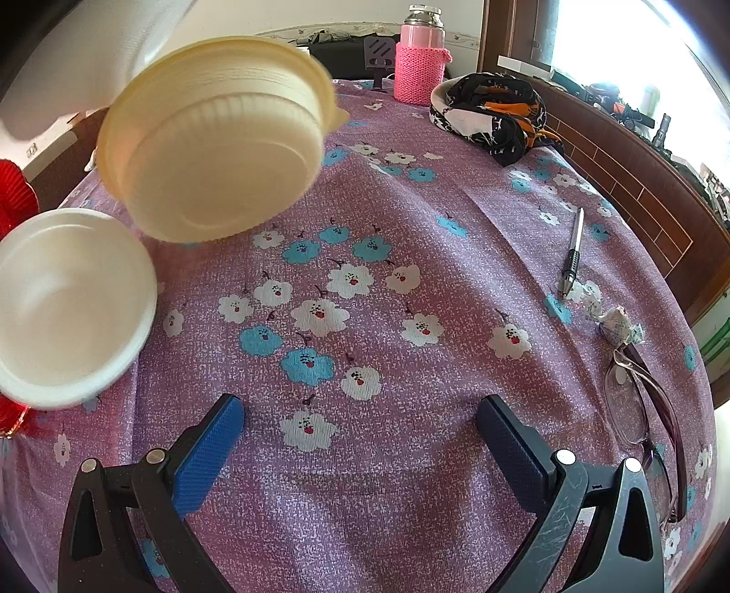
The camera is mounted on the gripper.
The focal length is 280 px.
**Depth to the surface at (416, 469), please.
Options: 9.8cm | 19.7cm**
9.8cm

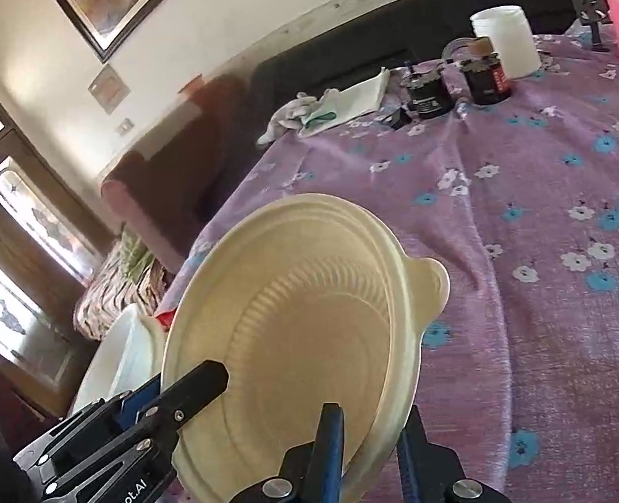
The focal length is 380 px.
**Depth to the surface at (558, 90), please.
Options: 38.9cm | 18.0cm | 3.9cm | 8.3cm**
38.9cm

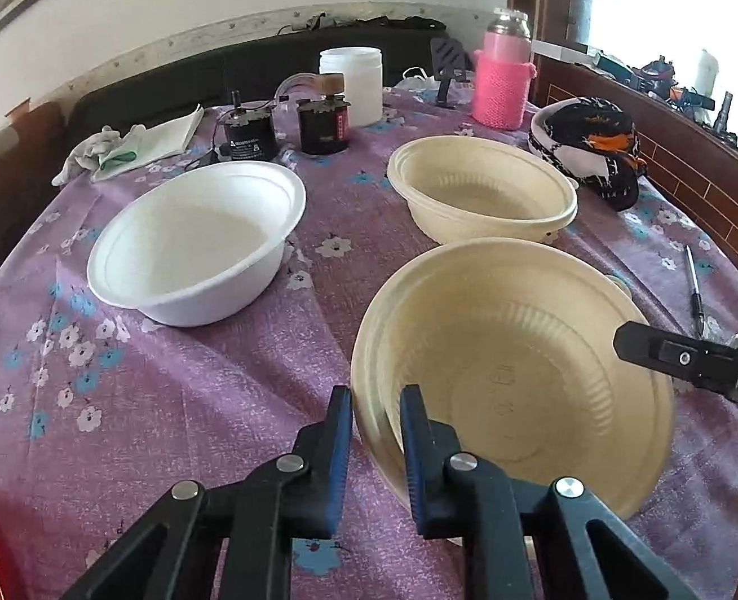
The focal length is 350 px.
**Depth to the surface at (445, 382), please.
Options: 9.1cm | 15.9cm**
15.9cm

